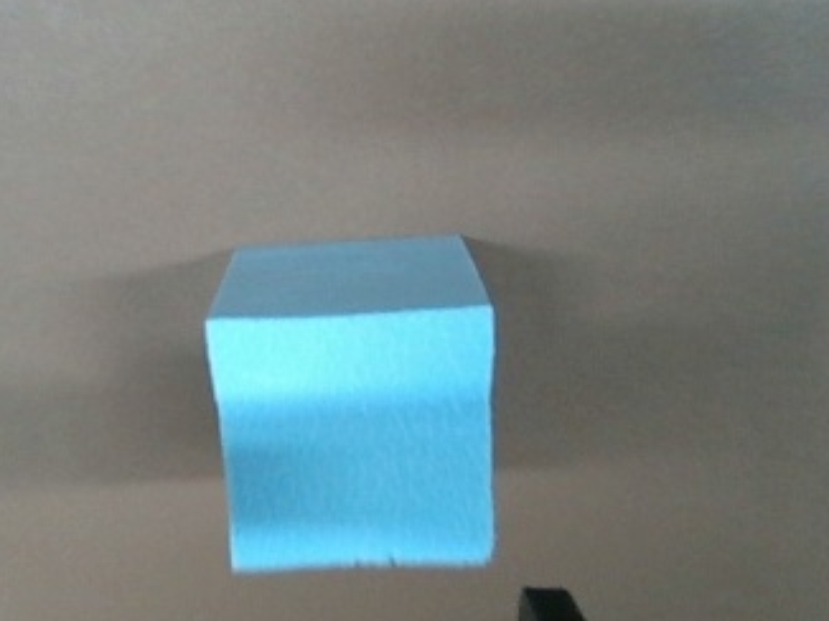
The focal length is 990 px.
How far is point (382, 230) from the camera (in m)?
0.259
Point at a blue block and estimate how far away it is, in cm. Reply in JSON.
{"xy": [347, 344], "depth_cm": 19.3}
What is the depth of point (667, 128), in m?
0.250
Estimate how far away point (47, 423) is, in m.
0.275
